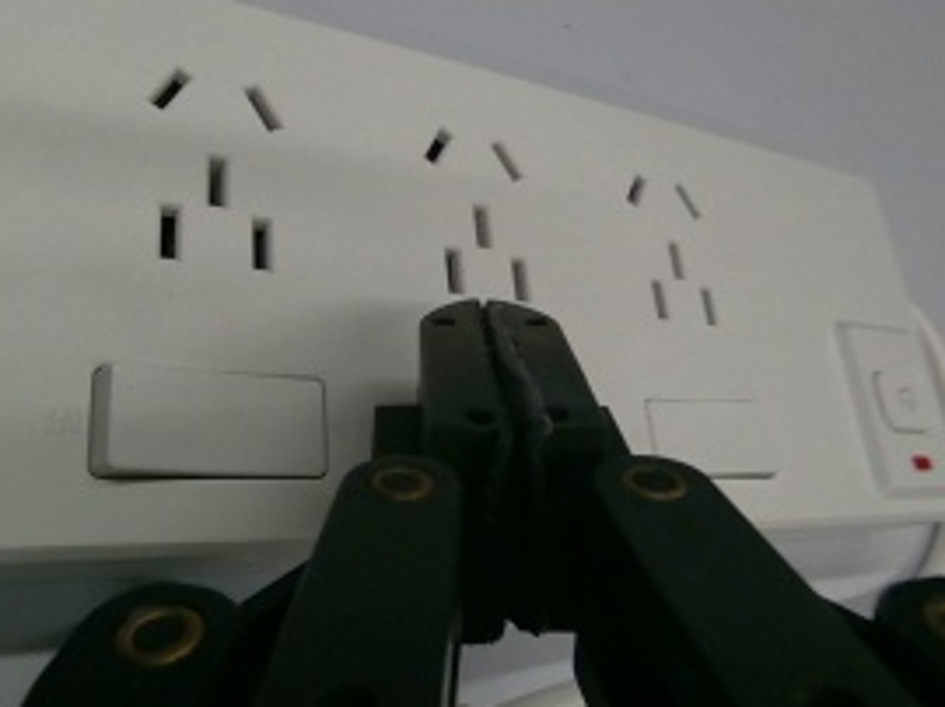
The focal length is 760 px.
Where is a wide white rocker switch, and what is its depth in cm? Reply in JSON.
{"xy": [204, 421], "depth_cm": 9.8}
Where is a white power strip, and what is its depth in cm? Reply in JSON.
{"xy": [40, 292], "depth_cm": 9.5}
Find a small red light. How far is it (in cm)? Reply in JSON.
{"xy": [922, 463], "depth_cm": 16.1}
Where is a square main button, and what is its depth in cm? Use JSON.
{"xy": [901, 400], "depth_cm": 16.5}
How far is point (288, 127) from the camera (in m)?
0.12
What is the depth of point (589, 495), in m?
0.07
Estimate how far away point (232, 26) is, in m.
0.12
